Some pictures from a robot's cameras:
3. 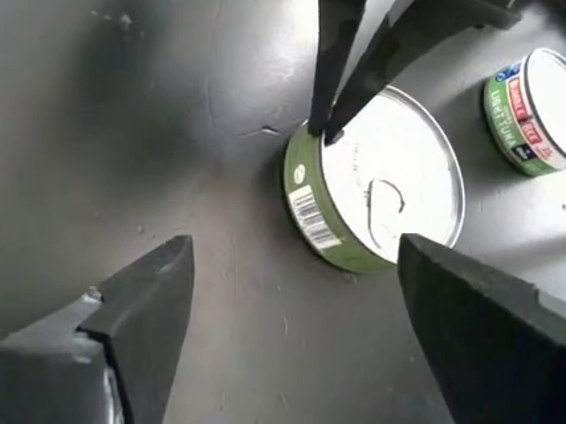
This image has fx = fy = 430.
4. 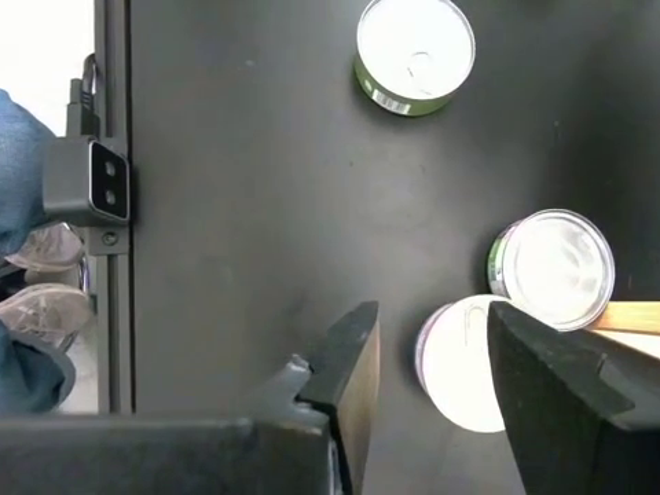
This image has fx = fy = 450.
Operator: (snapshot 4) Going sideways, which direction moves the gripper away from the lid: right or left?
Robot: Left.
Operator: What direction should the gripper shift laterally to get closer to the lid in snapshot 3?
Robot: Right.
